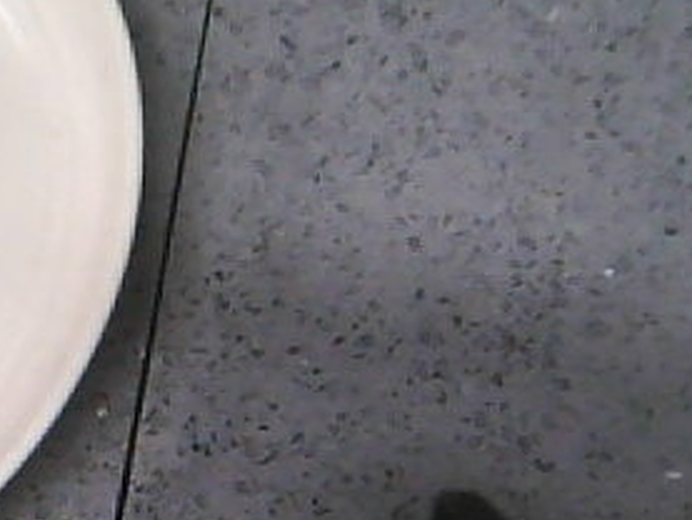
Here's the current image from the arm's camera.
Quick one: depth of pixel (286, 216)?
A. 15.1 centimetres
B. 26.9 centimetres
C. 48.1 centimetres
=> B
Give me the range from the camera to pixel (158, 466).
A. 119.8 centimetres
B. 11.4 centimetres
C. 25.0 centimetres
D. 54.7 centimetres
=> C
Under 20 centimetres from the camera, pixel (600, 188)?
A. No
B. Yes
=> A
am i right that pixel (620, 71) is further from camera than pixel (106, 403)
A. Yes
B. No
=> A
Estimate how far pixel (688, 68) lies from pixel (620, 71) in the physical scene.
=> 1.6 centimetres.
